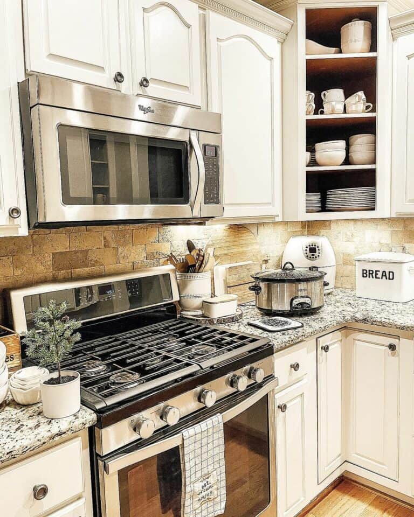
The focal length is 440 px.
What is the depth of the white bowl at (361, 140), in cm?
242.0
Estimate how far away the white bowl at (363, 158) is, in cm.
242.0
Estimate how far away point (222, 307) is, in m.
2.00
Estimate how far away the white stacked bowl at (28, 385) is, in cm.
123.4
